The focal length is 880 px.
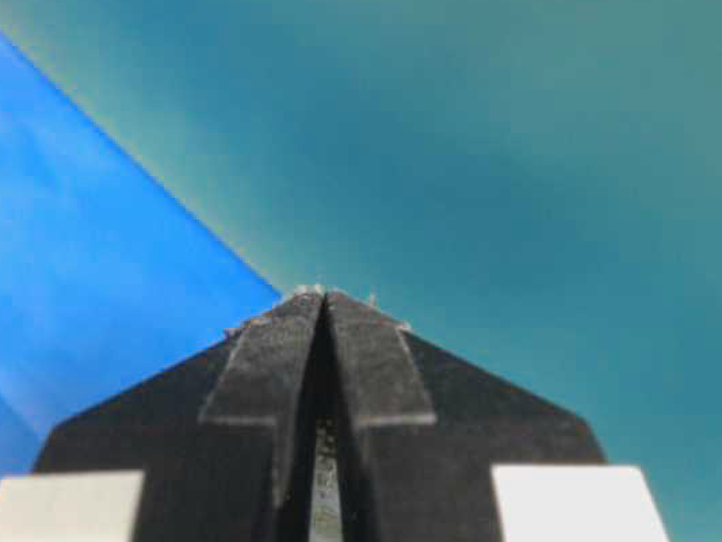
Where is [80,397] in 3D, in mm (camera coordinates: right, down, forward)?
(-143, 65, 444)

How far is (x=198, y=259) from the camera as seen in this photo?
1.629ft

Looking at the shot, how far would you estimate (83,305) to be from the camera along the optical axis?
1.555 ft

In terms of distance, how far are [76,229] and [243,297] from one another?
0.11 metres

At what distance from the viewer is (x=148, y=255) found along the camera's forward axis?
1.625ft

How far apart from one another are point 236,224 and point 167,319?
2.50 inches

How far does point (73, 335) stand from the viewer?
18.24 inches

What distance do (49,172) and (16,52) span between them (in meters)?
0.10

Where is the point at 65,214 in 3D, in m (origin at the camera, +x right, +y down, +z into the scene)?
(-0.172, -0.033, 0.507)

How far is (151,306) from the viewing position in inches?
18.77

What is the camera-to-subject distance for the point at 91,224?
504mm

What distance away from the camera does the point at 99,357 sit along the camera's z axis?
45.7 centimetres

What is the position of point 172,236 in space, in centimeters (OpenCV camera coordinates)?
(-10.8, -2.0, 50.4)

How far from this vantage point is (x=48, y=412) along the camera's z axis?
43.9cm

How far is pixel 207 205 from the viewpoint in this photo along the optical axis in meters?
0.49

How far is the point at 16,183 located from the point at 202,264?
0.415 feet
